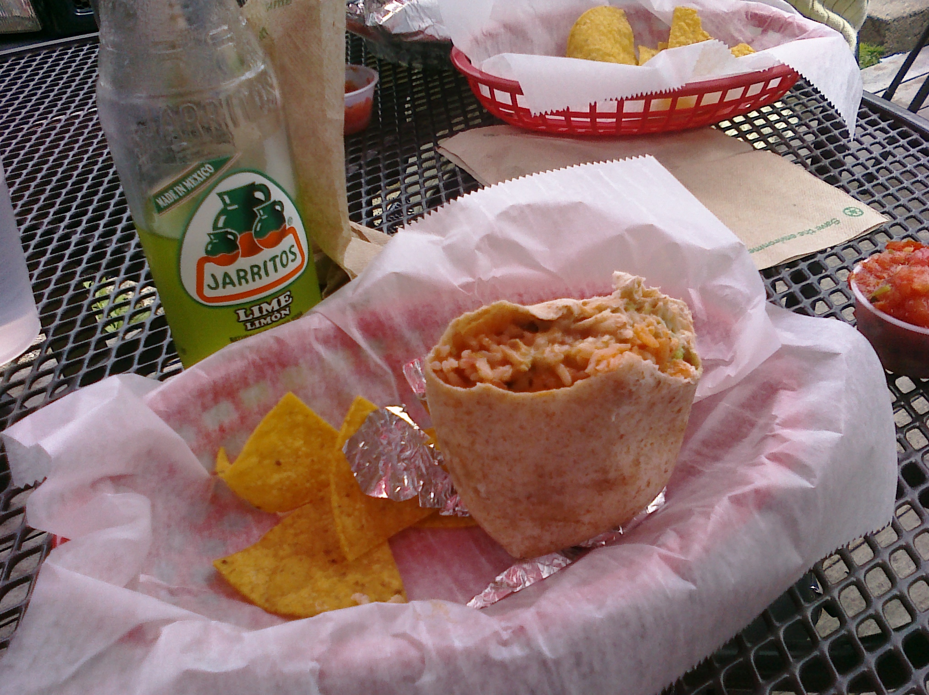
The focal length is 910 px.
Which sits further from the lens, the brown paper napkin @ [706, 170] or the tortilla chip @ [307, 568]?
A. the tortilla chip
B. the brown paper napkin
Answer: B
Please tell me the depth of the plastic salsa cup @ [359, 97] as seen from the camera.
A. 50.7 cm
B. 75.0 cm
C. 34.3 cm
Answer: A
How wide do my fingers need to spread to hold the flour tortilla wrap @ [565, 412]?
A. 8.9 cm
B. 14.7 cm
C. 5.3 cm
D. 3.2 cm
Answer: A
